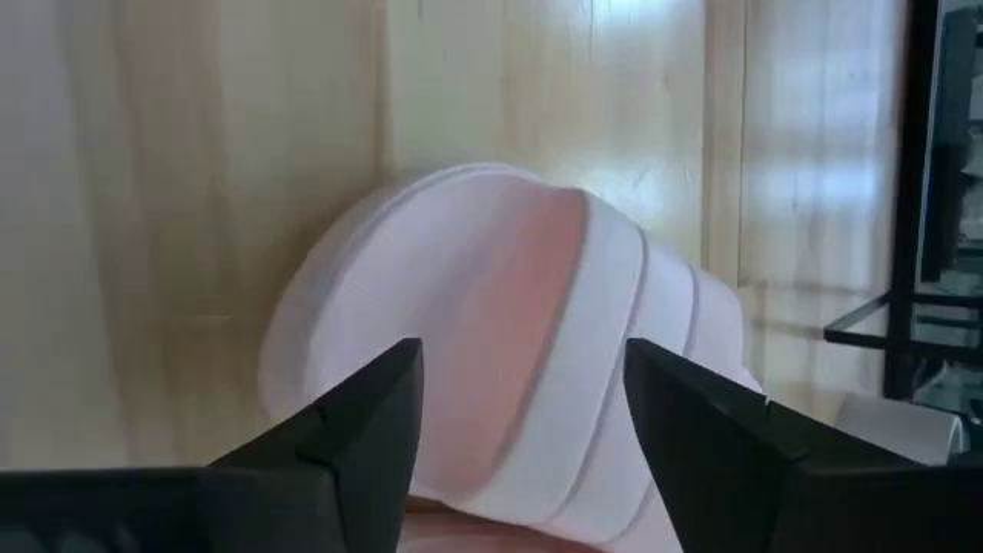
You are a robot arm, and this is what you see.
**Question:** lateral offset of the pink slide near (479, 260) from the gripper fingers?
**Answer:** About 13 millimetres to the left.

